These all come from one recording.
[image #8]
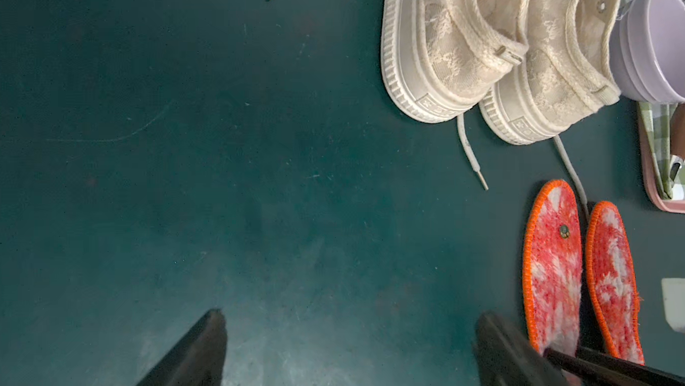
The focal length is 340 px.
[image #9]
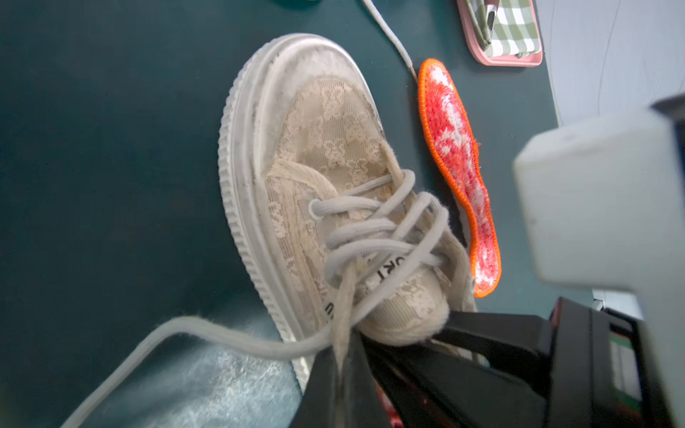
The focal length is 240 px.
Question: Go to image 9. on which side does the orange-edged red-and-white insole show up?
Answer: Right.

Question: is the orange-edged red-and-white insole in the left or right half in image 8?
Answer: Right.

